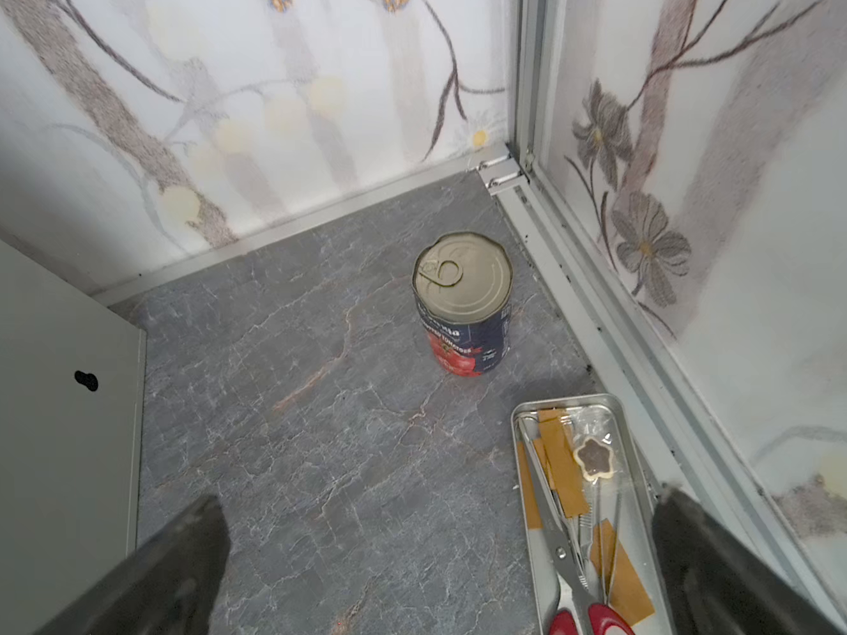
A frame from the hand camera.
Operator: Robot self-check: advance 40 cm in gripper direction; still short of the blue-labelled can? Return JSON.
Robot: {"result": false}
Operator: Robot, how far are your fingertips from the small tray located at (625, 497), in centimetres? Return JSON.
Robot: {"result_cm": 29.0}
Operator: lateral offset of the blue-labelled can from the end effector's fingertips. [centimetres] Return JSON. Positive means right.
Robot: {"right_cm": 2.1}
